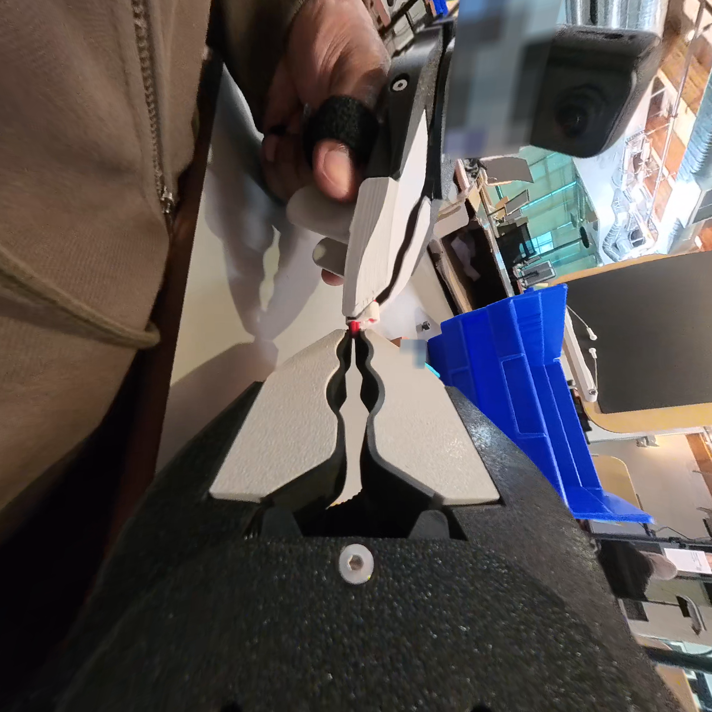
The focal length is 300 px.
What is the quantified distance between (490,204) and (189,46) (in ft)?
17.554

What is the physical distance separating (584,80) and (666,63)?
7097 mm

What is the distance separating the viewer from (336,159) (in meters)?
0.126

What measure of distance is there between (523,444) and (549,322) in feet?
0.594

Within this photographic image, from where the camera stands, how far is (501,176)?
2.730m

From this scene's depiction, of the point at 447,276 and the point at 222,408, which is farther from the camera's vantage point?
the point at 447,276

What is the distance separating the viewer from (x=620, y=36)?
0.126 m

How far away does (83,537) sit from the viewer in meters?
0.098

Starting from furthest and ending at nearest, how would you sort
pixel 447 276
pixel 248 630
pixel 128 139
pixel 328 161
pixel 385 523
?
1. pixel 447 276
2. pixel 385 523
3. pixel 328 161
4. pixel 128 139
5. pixel 248 630

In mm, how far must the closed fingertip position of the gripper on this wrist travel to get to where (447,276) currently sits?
401

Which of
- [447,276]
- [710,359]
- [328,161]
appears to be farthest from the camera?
[710,359]

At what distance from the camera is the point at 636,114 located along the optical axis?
15.673 feet

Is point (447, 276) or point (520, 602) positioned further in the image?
point (447, 276)

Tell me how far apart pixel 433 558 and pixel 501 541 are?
0.016 m

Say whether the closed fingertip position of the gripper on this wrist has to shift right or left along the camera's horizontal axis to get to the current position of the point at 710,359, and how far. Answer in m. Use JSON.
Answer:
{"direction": "right", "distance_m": 0.632}

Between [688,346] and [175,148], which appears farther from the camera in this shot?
[688,346]

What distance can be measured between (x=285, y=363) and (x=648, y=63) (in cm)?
19.2

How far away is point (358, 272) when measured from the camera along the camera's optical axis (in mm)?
123

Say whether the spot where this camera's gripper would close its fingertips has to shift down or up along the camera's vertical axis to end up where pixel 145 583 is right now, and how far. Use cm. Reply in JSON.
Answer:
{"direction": "down", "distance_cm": 4.7}

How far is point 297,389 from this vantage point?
3.67 inches

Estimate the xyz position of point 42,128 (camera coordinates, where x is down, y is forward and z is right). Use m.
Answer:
(-0.053, 0.069, -0.073)

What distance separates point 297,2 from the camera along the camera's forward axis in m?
0.147

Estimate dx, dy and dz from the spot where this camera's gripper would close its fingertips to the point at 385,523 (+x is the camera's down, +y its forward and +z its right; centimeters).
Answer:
(11.2, 4.0, 1.8)

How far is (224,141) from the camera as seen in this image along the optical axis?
0.606ft

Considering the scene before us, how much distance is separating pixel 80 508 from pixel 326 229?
13.7 centimetres

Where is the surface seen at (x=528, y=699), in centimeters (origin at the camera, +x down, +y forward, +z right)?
(4.3, 3.8, 2.2)

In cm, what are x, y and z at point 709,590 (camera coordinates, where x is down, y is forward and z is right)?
(354.9, 452.7, 536.4)
